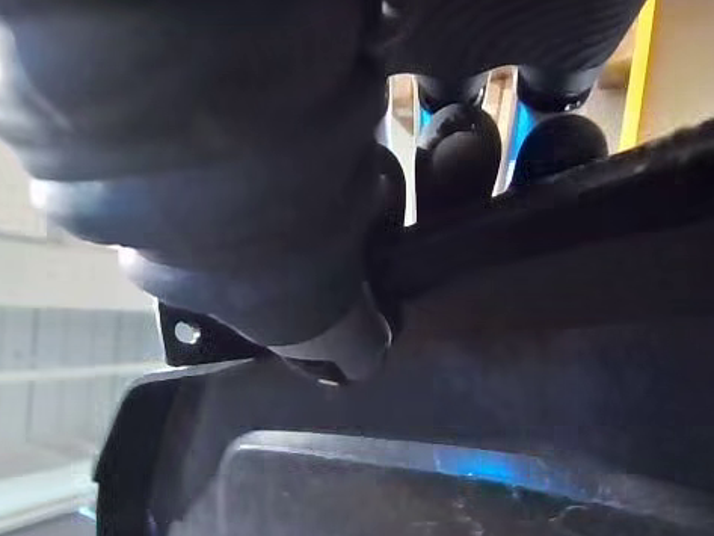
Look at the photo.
For this image, determine the depth of pixel column 530, row 58.

I'd estimate 7.4 cm.

For this image, determine the depth of pixel column 468, row 527.

I'd estimate 9.9 cm.

For this image, determine the depth of pixel column 684, row 524.

I'd estimate 7.1 cm.

For this image, determine the depth of pixel column 527, row 446.

I'd estimate 9.0 cm.

For this image, determine the depth of pixel column 710, row 520.

I'd estimate 6.9 cm.

For this image, determine the depth of pixel column 456, row 334.

I'd estimate 9.9 cm.

